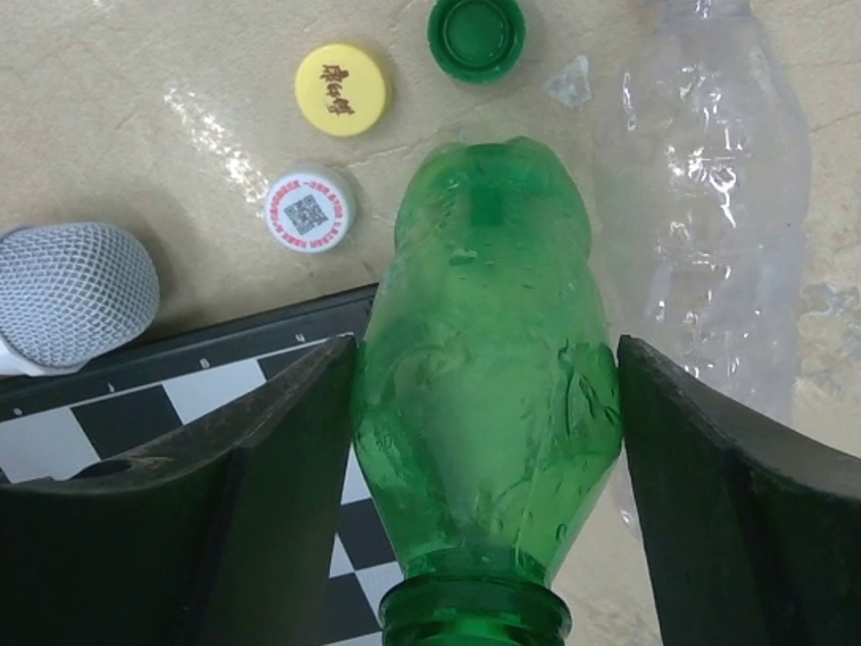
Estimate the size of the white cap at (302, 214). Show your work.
Real size ≈ 3.0 cm
Endpoints: (273, 232), (348, 187)
Size in the image = √((348 − 273)² + (232 − 187)²) = 87 px
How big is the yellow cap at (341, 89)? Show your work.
Real size ≈ 2.8 cm
Endpoints: (308, 56), (374, 122)
Size in the image = √((374 − 308)² + (122 − 56)²) = 93 px
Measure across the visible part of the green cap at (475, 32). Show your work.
Real size ≈ 3.0 cm
Endpoints: (428, 32), (525, 32)
Size in the image = 525 − 428 = 97 px
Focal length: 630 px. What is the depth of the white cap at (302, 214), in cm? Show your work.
Depth = focal length × real size / size in the image = 630 × 3.0 / 87 = 21.7 cm
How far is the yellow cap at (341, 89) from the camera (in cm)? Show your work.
Depth = focal length × real size / size in the image = 630 × 2.8 / 93 = 19.0 cm
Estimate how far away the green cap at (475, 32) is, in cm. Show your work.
Depth = focal length × real size / size in the image = 630 × 3.0 / 97 = 19.5 cm
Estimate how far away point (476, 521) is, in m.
0.101
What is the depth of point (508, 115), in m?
0.214
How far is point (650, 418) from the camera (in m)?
0.106
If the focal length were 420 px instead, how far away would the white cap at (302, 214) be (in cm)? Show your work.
Depth = focal length × real size / size in the image = 420 × 3.0 / 87 = 14.5 cm
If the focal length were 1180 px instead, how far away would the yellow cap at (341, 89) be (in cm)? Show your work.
Depth = focal length × real size / size in the image = 1180 × 2.8 / 93 = 35.5 cm
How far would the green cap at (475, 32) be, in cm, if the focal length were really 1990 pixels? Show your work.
Depth = focal length × real size / size in the image = 1990 × 3.0 / 97 = 61.5 cm
